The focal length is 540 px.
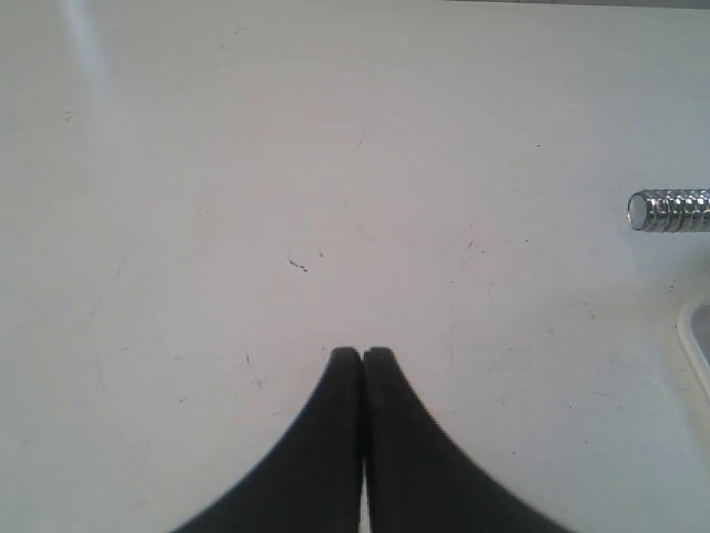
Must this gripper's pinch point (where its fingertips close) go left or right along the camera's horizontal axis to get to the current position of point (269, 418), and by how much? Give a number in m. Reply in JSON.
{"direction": "left", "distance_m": 0.039}

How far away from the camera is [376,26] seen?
58.4 cm

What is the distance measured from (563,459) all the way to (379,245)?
0.496 ft

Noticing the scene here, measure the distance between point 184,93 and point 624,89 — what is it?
38.8 centimetres

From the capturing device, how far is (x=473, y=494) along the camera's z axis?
6.6 cm

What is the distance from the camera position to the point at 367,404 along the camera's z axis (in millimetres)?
91

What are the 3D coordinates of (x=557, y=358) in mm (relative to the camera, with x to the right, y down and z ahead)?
(102, 58, 275)

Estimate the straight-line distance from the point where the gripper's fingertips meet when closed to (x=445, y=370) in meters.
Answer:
0.155

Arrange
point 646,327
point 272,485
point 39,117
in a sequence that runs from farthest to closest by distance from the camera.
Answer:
point 39,117, point 646,327, point 272,485

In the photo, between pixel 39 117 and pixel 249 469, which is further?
pixel 39 117

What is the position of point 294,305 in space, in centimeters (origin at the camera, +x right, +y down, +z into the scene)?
(-3.1, 3.4, 29.3)

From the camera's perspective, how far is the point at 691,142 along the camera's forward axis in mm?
435

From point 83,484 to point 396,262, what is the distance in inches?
7.38

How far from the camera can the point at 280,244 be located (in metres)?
0.328

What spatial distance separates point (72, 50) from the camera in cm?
51.2

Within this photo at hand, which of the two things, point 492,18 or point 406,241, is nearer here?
point 406,241

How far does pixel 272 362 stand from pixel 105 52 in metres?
0.388

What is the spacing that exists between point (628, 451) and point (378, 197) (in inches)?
8.03

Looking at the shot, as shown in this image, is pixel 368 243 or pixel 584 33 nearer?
pixel 368 243

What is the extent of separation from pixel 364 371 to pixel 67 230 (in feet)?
0.943

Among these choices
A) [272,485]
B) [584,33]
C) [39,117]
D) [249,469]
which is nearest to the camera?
[272,485]

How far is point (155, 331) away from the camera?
0.276m

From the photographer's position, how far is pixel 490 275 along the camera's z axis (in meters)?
0.316

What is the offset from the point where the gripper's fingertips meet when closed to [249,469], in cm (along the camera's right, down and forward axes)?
(-4.4, 6.1, 10.5)

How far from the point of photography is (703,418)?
253 mm

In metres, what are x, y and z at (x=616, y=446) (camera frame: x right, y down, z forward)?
(0.114, 0.089, 0.239)

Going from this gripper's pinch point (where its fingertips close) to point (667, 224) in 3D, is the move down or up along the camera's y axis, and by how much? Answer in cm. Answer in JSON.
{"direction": "up", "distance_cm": 4.0}
